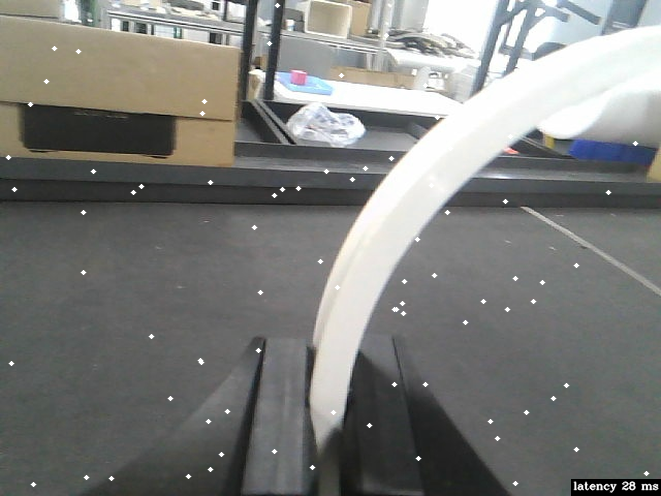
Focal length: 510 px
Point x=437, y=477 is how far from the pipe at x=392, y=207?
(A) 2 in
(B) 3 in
A
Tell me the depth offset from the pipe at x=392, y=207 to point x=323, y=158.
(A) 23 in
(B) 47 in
B
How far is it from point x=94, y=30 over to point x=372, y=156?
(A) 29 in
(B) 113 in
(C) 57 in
A
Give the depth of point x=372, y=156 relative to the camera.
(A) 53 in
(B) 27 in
A
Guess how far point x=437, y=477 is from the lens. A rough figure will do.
3 in
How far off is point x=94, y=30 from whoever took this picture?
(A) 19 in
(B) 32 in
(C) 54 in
B
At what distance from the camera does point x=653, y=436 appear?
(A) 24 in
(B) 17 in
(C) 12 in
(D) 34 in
A
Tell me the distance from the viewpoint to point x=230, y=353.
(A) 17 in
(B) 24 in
B
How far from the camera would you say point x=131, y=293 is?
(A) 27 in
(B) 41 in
A
